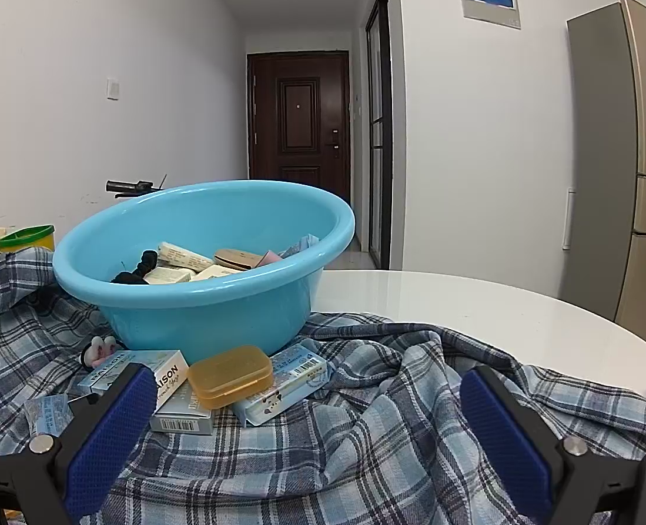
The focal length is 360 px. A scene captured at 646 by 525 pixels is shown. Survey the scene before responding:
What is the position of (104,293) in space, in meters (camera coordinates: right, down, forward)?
(-0.148, 0.021, 0.212)

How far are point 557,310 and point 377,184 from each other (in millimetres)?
2607

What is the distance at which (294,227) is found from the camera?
44.2 centimetres

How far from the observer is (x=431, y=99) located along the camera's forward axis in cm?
146.9

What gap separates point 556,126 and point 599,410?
5.879 feet

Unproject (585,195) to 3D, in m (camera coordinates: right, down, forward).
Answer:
(1.328, -0.334, 1.444)

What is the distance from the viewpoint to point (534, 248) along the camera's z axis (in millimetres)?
1660

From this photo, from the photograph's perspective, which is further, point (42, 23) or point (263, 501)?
point (42, 23)

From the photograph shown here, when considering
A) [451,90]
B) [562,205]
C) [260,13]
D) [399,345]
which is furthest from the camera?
[260,13]

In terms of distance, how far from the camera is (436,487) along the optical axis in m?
0.17

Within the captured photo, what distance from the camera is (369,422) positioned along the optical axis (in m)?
0.21

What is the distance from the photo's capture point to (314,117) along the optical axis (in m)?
4.03

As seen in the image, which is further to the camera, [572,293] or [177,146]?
[177,146]

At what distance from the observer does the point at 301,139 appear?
4104 millimetres

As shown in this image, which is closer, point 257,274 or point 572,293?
point 257,274

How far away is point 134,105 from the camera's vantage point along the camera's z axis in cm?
142.3

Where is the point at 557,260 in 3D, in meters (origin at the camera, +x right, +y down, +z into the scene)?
(1.284, -0.010, 1.675)

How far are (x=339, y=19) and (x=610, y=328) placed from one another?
158.11 inches

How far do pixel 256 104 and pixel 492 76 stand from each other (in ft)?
10.42

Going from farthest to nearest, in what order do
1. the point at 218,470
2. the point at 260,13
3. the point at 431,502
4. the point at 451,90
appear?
the point at 260,13 → the point at 451,90 → the point at 218,470 → the point at 431,502

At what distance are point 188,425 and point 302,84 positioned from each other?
4.30 m

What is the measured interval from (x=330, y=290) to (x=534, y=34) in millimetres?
1797

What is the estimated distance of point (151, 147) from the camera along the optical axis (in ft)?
5.42
